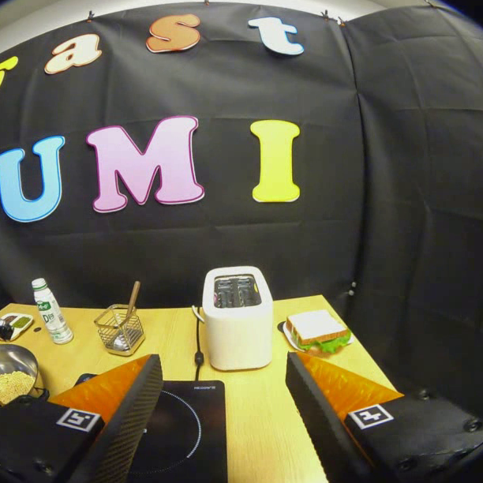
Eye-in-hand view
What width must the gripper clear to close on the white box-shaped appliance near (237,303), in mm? About 113 mm.
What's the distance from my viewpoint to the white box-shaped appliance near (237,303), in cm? Somewhere near 44.7 cm.
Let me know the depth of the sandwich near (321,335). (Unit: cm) That's 45.0 cm.
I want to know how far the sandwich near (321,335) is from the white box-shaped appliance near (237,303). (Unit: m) I get 0.187 m.
